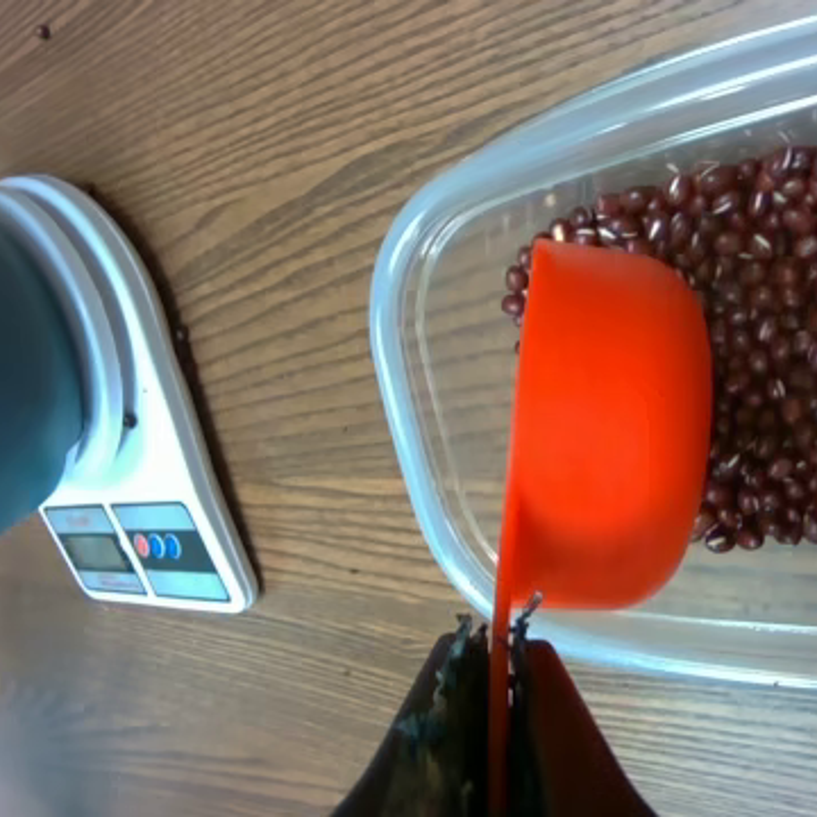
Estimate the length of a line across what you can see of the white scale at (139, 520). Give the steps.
Actual size ≈ 21.5 cm
Opposite edges: (20, 177), (169, 606)
Size in the image = sqrt((169 - 20)^2 + (606 - 177)^2) = 454 px
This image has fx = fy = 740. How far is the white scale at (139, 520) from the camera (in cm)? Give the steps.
Distance = focal length * actual size / size in the image = 740 * 21.5 / 454 = 35.0 cm
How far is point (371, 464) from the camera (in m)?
0.29
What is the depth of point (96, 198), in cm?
34.2
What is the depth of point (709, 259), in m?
0.18
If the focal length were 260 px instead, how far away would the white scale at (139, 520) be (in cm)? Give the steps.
Distance = focal length * actual size / size in the image = 260 * 21.5 / 454 = 12.3 cm
